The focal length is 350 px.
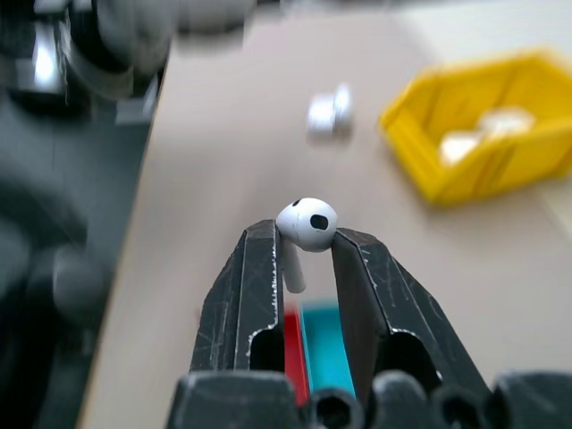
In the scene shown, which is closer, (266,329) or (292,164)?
(266,329)

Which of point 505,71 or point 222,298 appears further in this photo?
point 505,71

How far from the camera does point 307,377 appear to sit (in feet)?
0.673

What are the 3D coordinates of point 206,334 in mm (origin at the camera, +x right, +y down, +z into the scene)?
(-12, 20, 58)

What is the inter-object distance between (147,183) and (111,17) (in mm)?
141

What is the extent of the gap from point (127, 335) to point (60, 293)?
16.6 centimetres

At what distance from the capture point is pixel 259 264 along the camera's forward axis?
7.0 cm

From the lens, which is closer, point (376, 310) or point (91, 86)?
point (376, 310)

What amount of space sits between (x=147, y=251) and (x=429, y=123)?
11.74 inches

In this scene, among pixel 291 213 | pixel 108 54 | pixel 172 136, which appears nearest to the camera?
pixel 291 213

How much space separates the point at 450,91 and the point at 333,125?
0.382 ft

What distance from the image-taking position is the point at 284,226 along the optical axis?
9.5 cm

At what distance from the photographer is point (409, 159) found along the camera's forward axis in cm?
30.8

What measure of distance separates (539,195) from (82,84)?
416mm

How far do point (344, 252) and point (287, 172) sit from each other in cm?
26.2

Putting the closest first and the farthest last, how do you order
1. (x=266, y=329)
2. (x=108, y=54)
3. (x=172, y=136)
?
(x=266, y=329) → (x=108, y=54) → (x=172, y=136)

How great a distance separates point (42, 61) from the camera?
0.965ft

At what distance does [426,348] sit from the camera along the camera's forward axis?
57mm

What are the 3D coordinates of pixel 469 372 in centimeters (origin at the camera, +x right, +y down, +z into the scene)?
(3.0, 2.6, 5.6)

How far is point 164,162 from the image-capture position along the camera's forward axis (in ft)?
1.162

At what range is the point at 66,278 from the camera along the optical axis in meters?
0.371

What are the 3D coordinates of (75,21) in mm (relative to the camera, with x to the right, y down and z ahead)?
(-161, -149, 270)

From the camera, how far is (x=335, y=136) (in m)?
0.367
